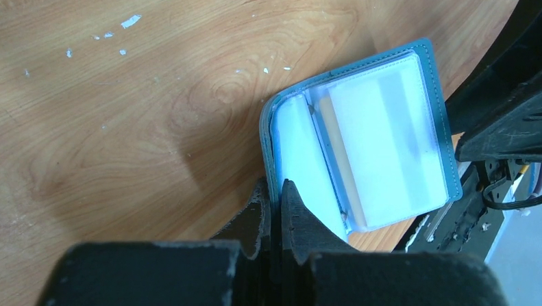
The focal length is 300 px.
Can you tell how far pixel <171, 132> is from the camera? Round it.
0.13 m

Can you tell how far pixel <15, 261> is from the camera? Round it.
0.10 m

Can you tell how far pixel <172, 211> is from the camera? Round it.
0.13 m

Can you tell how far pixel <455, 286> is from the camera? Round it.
0.03 m

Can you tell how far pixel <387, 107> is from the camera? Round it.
0.16 m

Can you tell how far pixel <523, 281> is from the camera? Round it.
0.39 m

